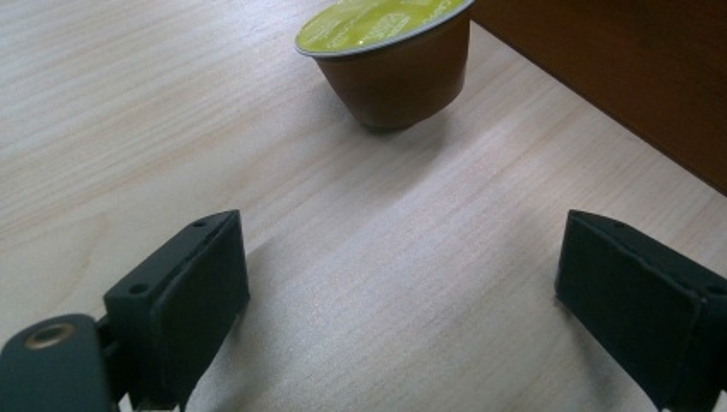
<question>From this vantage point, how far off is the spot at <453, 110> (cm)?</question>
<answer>Somewhere near 13.3cm.</answer>
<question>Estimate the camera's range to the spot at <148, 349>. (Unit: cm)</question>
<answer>It's 5.9cm away.</answer>
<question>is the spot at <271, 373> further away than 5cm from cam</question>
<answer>Yes</answer>
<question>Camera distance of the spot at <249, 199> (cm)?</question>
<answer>Its depth is about 11.7cm.</answer>
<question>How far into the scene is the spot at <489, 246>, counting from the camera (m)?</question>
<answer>Looks like 0.109m.</answer>
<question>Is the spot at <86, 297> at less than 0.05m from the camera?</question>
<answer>No</answer>
